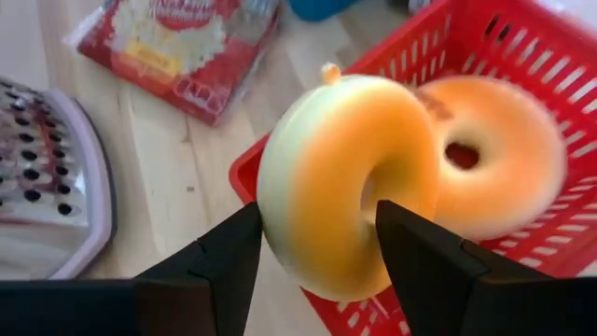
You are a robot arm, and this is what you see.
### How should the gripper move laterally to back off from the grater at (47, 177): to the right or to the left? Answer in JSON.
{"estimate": "right"}

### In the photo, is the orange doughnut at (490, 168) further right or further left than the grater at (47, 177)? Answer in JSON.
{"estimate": "right"}

